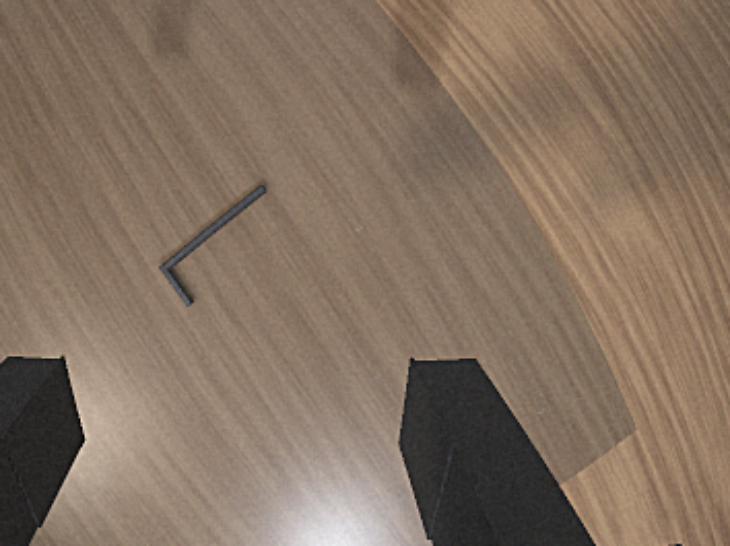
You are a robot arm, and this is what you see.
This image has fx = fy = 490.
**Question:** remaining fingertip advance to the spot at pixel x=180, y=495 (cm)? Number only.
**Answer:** 7.0

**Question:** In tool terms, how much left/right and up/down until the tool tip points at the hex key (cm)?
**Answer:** left by 2.0 / up by 0.8

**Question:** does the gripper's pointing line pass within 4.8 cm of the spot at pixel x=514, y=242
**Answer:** nope

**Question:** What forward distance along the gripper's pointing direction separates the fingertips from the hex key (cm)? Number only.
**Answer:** 9.3

